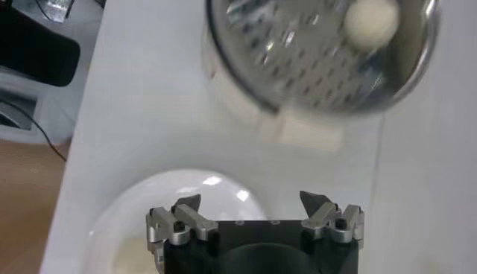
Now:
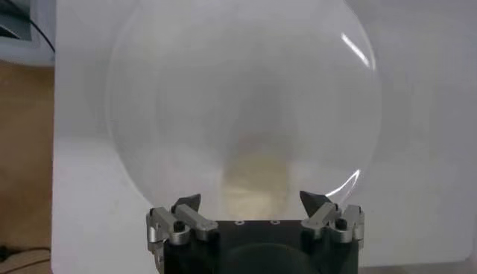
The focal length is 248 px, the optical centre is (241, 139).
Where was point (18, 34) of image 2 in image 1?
[20, 124]
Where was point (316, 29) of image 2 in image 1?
[233, 206]
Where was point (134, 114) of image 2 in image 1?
[98, 264]
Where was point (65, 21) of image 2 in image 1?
[63, 199]
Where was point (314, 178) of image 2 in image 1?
out of view
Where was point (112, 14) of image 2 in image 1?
[95, 194]
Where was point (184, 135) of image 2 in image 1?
out of view
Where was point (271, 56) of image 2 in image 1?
hidden
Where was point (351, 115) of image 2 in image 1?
hidden
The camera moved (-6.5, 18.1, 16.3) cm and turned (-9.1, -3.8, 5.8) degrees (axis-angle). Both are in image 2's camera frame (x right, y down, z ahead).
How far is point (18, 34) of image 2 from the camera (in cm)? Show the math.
Same point in image 1: (20, 124)
Lens distortion: small
With the camera's turn undone = (20, 124) rotated by (9.1, 3.8, -5.8) degrees = (43, 107)
Parallax in y = 107 − 34 = 73 px
Pixels from centre = 107 − 139 = -32 px
Depth = (focal length × move down − pixels from centre × move ahead) / parallax = (248 × 18.1 − (-32) × 16.3) / 73 = (4488.8 − (-521.6)) / 73 = 5010.4 / 73 = 68.6 cm
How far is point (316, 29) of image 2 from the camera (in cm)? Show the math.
Same point in image 1: (233, 206)
Lens distortion: small
With the camera's turn undone = (233, 206) rotated by (9.1, 3.8, -5.8) degrees = (254, 165)
Parallax in y = 165 − 29 = 136 px
Pixels from centre = 165 − 139 = 26 px
Depth = (focal length × move down − pixels from centre × move ahead) / parallax = (248 × 18.1 − 26 × 16.3) / 136 = (4488.8 − 423.8) / 136 = 4065 / 136 = 29.9 cm
